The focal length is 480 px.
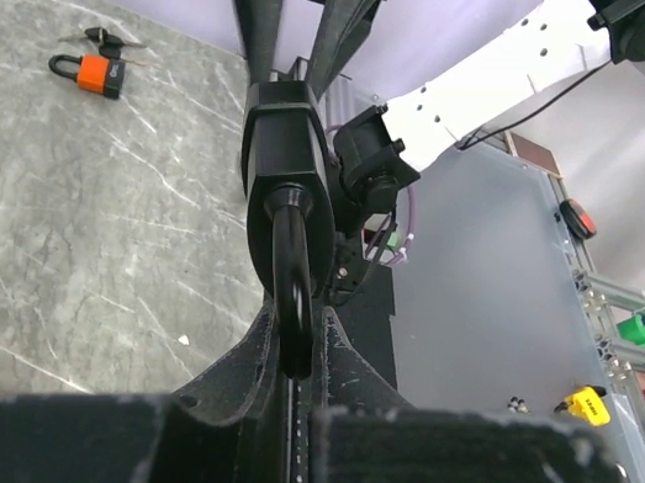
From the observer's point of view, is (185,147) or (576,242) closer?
(185,147)

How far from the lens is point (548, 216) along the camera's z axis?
86.1 centimetres

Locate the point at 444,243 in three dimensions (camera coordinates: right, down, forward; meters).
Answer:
(0.170, 0.003, 0.674)

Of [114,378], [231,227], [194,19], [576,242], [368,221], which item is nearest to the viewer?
[114,378]

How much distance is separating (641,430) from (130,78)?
0.83 metres

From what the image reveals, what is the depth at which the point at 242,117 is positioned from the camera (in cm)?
61.6

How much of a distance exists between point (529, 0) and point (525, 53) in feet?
1.13

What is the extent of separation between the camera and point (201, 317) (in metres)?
0.45

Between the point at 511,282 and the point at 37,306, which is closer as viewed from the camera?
the point at 37,306

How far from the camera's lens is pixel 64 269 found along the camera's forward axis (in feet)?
1.35

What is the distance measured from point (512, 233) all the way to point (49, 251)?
0.65 meters

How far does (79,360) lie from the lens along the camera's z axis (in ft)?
1.24

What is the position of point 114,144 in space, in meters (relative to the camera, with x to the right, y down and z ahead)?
(-0.216, -0.100, 0.502)

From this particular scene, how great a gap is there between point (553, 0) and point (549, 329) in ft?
1.49

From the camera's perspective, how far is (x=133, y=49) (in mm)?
588

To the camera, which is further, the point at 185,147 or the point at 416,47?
the point at 416,47

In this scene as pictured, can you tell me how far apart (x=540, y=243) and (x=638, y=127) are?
0.42 metres

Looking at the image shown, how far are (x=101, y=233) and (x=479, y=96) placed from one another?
1.199 ft

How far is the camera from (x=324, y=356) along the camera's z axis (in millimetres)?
98

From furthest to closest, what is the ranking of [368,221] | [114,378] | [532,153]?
[532,153], [368,221], [114,378]

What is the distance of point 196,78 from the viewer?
614mm

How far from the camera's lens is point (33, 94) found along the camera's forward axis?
48.8 cm

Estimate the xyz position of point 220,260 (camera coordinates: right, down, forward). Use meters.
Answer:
(-0.104, 0.020, 0.489)
